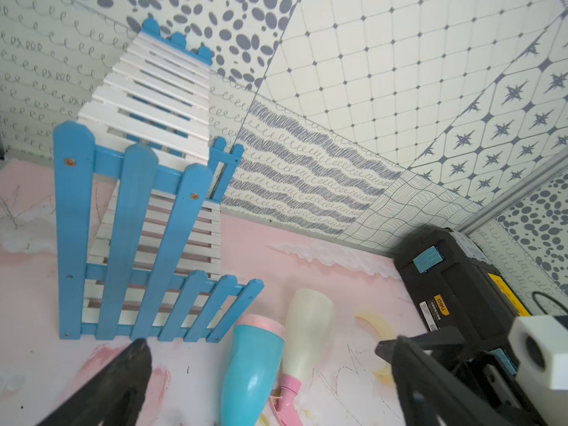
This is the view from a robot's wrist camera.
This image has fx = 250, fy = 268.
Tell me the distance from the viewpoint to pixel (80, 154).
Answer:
About 15.6 cm
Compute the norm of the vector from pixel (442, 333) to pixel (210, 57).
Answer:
About 45.4 cm
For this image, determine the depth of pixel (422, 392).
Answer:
About 8.2 cm
